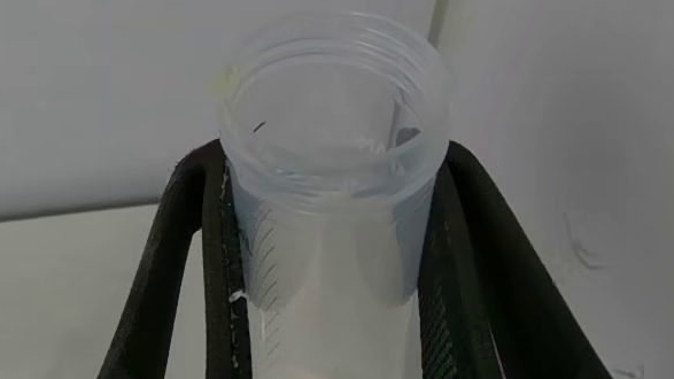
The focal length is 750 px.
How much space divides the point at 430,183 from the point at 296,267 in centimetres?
3.1

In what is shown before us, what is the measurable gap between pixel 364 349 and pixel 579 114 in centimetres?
10.5

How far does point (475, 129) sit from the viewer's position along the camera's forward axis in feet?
1.008

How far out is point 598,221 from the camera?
225 millimetres

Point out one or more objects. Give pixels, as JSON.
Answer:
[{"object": "empty clear plastic test tube", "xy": [332, 232]}]

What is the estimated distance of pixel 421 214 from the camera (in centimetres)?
15.1

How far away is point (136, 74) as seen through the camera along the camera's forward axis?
30.9 centimetres

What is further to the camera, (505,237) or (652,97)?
(652,97)

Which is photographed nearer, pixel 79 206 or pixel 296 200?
pixel 296 200

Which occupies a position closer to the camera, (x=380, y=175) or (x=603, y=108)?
(x=380, y=175)

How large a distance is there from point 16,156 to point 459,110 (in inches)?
7.82

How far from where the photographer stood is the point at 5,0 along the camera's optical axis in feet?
0.875

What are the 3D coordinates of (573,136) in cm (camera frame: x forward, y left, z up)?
(23.3, -7.0, 1.6)

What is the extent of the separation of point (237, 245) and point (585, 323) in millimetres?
137

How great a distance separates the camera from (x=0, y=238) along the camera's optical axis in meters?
0.343

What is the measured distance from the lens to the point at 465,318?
12.3cm

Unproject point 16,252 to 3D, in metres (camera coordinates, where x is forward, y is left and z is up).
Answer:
(0.339, 0.151, -0.030)

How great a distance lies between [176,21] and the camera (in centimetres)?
29.3
